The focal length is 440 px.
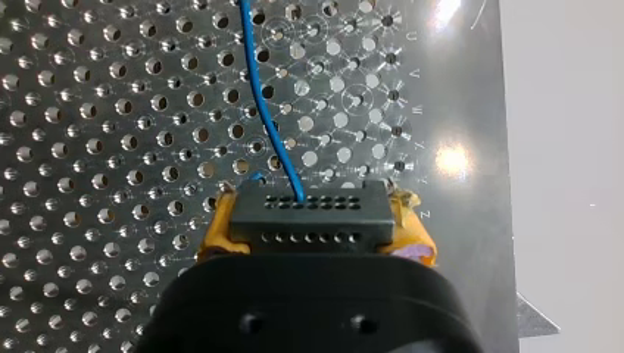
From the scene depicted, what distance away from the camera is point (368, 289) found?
0.08 m

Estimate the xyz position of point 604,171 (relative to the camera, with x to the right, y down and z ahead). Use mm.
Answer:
(176, -6, 265)

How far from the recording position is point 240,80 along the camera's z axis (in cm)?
24.8

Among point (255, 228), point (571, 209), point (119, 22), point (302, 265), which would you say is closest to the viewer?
point (302, 265)

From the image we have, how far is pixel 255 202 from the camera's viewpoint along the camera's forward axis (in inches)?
4.71

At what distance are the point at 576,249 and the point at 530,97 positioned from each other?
0.321 ft

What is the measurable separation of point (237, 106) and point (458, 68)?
0.413 feet

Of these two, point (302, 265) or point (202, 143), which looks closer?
point (302, 265)

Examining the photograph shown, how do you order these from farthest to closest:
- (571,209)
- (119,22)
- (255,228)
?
(571,209) > (119,22) > (255,228)

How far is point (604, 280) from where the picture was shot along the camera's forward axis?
27.5 cm

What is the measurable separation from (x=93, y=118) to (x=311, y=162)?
0.412 ft

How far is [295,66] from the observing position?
247 mm

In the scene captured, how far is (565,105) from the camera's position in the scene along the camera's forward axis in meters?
0.26

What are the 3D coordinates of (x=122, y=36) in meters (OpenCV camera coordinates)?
(-0.104, -0.081, 0.245)

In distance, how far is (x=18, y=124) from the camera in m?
0.25

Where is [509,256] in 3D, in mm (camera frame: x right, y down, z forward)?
(116, 44, 258)

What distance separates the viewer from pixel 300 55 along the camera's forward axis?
0.25m

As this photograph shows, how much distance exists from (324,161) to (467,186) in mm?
84

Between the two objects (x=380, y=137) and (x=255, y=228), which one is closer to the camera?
(x=255, y=228)

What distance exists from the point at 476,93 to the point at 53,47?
0.24 meters

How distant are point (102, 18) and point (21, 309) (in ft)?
0.58

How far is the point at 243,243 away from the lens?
115 mm

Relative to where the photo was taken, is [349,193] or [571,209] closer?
[349,193]
